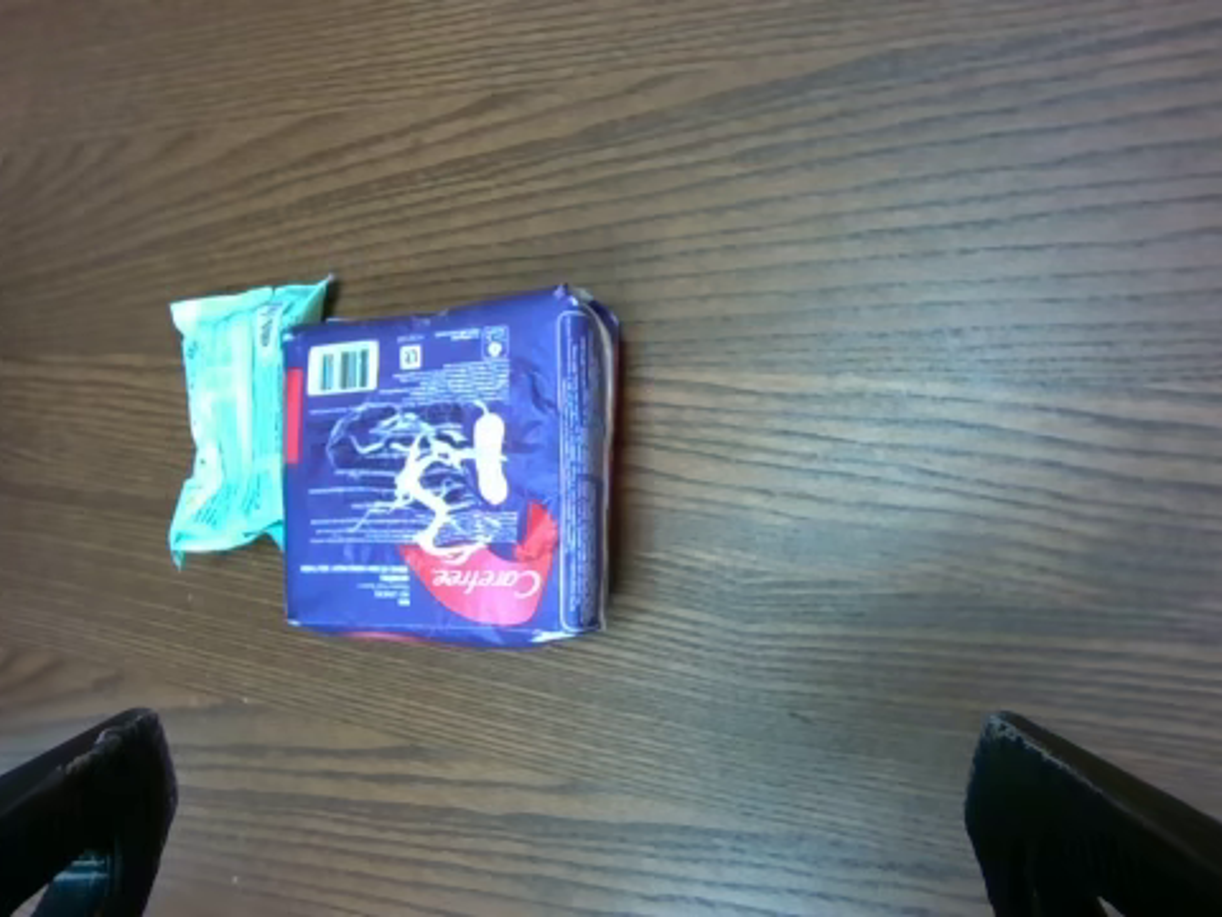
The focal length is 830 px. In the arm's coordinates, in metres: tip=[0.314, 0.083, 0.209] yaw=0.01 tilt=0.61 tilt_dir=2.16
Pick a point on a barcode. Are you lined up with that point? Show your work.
Barcode: pixel (344, 365)
Going straight down, the gripper lands at: (786, 590)
Offset right in the picture ≈ -0.154 m
Offset up in the picture ≈ 0.083 m
Picture right, in the arm's axes = (cos(yaw), sin(yaw)) = (cos(0.01), sin(0.01)) = (1.000, 0.010)
Picture up, in the arm's axes = (-sin(yaw), cos(yaw)) = (-0.010, 1.000)
Move = offset right × picture right + offset up × picture up = -0.154 × (1.000, 0.010) + 0.083 × (-0.010, 1.000) = (-0.155, 0.081) m
Target = tip + move = (0.314, 0.083) + (-0.155, 0.081) = (0.159, 0.164) m
Distance to move = √((-0.155)² + 0.081²) = 0.175 m
Lined up (within 0.02 m)? 0.175 ≥ 0.02, so no
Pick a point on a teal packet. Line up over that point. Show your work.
Teal packet: pixel (230, 505)
Going straight down, the gripper lands at: (786, 590)
Offset right in the picture ≈ -0.234 m
Offset up in the picture ≈ 0.030 m
Picture right, in the arm's axes = (cos(yaw), sin(yaw)) = (cos(0.01), sin(0.01)) = (1.000, 0.010)
Picture up, in the arm's axes = (-sin(yaw), cos(yaw)) = (-0.010, 1.000)
Move = offset right × picture right + offset up × picture up = -0.234 × (1.000, 0.010) + 0.030 × (-0.010, 1.000) = (-0.234, 0.028) m
Target = tip + move = (0.314, 0.083) + (-0.234, 0.028) = (0.080, 0.111) m
Distance to move = √((-0.234)² + 0.028²) = 0.236 m
Lined up before moving (within 0.02 m)? 0.236 ≥ 0.02, so no
